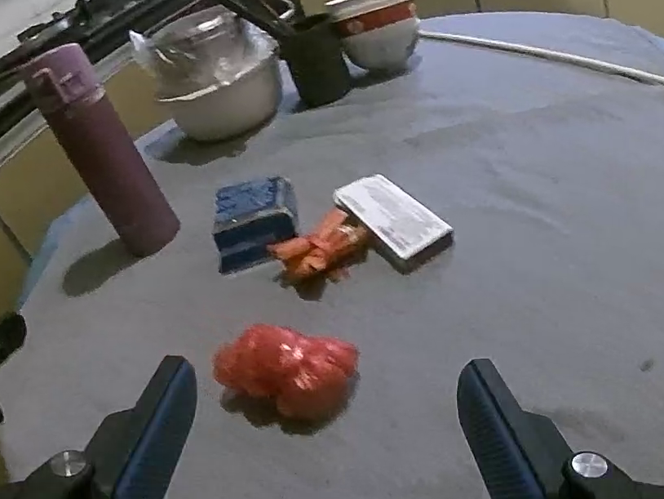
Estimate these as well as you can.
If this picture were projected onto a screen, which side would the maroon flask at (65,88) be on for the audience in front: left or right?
left
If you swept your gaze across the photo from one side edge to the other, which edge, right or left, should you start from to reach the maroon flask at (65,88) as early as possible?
left
